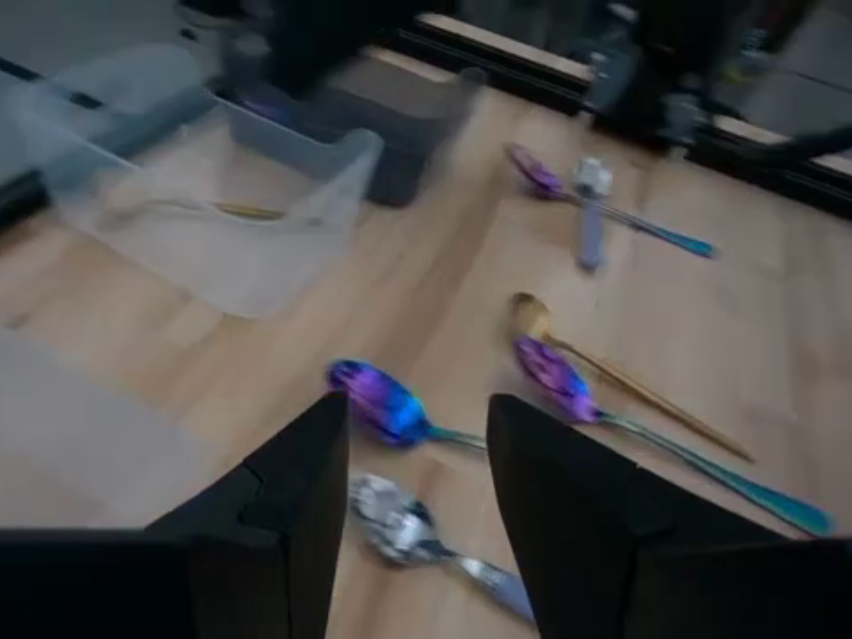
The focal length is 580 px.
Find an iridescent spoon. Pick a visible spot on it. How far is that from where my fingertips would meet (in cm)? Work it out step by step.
Where the fingertips would meet: pixel (428, 425), depth ≈ 11.0 cm
Iridescent spoon: pixel (551, 371), depth ≈ 33.9 cm
Ahead = object depth - fingertip depth = 33.9 - 11.0 = 22.9 cm
Right of the fingertips ≈ 9.4 cm
Down from the fingertips ≈ 0.9 cm
Straight-line distance = sqrt(ahead^2 + right^2 + down^2) = sqrt(22.9^2 + 9.4^2 + 0.9^2) = 24.8 cm
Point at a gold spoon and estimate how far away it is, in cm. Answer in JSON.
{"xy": [531, 313], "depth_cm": 38.2}
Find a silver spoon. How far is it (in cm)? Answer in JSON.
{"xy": [396, 520], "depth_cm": 26.7}
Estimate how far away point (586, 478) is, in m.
0.071
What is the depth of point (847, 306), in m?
0.497
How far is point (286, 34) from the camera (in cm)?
25.8
